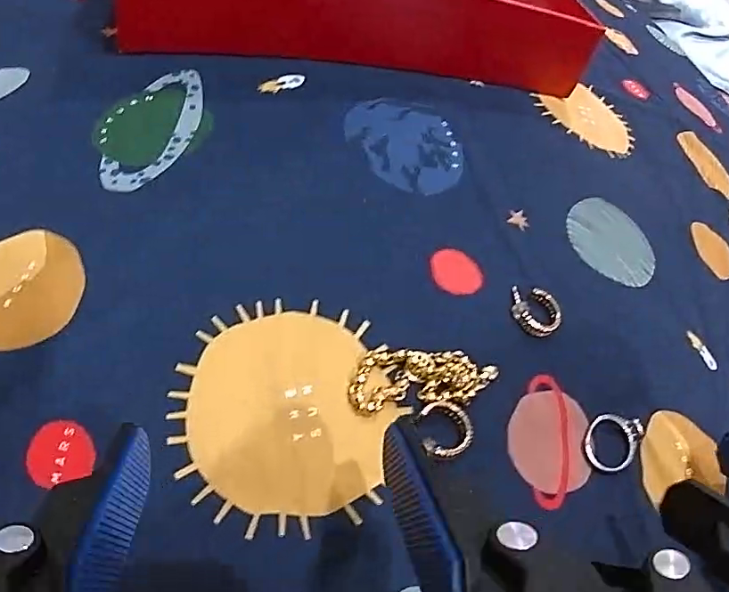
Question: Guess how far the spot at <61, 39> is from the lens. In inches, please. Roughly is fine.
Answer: Looks like 8 in.

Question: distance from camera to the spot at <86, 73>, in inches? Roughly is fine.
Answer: I'd estimate 8 in.

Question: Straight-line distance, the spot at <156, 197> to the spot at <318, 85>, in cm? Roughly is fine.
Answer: That's roughly 9 cm.

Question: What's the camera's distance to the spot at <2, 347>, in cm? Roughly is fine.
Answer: Its depth is about 13 cm.

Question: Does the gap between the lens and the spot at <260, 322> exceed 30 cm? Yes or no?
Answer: No.

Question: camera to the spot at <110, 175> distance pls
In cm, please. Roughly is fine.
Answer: The spot at <110, 175> sits about 17 cm away.

